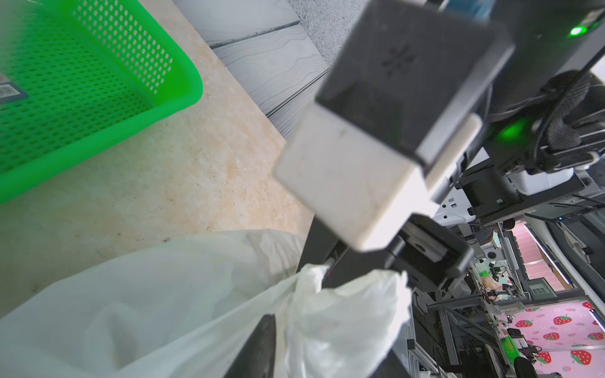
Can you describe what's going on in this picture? A close-up view shows a gripper by some thin white material, with a green basket resting on a beige surface nearby. On the right there is black and white robotic equipment with glowing green lights. Further back are a cluttered area and a pink covering with a strawberry pattern.
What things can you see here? Green basket, thin white material, robotic equipment, strawberry-patterned pink covering.
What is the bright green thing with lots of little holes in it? It is a plastic basket with perforated sides.
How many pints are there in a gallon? There are eight pints in a gallon.
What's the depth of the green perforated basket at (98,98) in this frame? 306 millimeters
